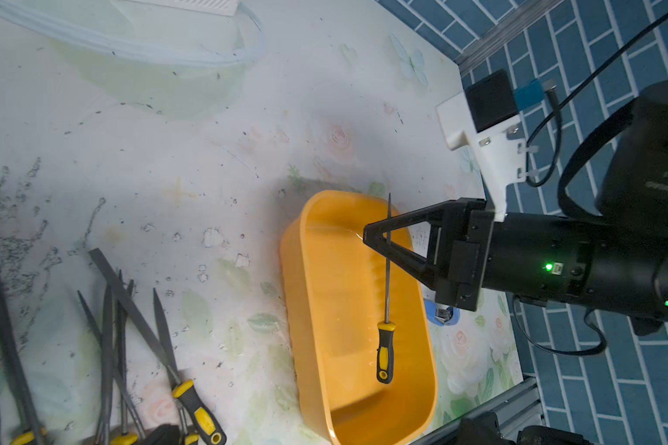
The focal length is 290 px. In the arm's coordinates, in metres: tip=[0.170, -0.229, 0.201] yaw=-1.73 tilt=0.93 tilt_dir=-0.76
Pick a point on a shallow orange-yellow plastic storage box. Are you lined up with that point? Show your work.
Shallow orange-yellow plastic storage box: pixel (361, 413)
Where the gripper would land if it went straight down: (180, 370)
Error right in the image ≈ 0.197 m
Error up in the image ≈ -0.055 m
Image right, in the arm's axes = (cos(yaw), sin(yaw)) = (cos(-1.73), sin(-1.73)) = (-0.159, -0.987)
Image up, in the arm's axes = (-sin(yaw), cos(yaw)) = (0.987, -0.159)
Move = error right × image right + error up × image up = 0.197 × (-0.159, -0.987) + (-0.055) × (0.987, -0.159) = (-0.086, -0.186) m
Target = tip + move = (0.170, -0.229) + (-0.086, -0.186) = (0.084, -0.415) m
Distance to move = √((-0.086)² + (-0.186)²) = 0.205 m
Lined up (within 0.02 m)? 0.205 ≥ 0.02, so no
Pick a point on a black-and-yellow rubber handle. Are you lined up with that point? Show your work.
Black-and-yellow rubber handle: pixel (387, 326)
Where the gripper would land if it went straight down: (180, 370)
Error right in the image ≈ 0.169 m
Error up in the image ≈ 0.034 m
Image right, in the arm's axes = (cos(yaw), sin(yaw)) = (cos(-1.73), sin(-1.73)) = (-0.159, -0.987)
Image up, in the arm's axes = (-sin(yaw), cos(yaw)) = (0.987, -0.159)
Move = error right × image right + error up × image up = 0.169 × (-0.159, -0.987) + 0.034 × (0.987, -0.159) = (0.007, -0.172) m
Target = tip + move = (0.170, -0.229) + (0.007, -0.172) = (0.177, -0.401) m
Distance to move = √(0.007² + (-0.172)²) = 0.172 m
Lined up (within 0.02 m)? 0.172 ≥ 0.02, so no
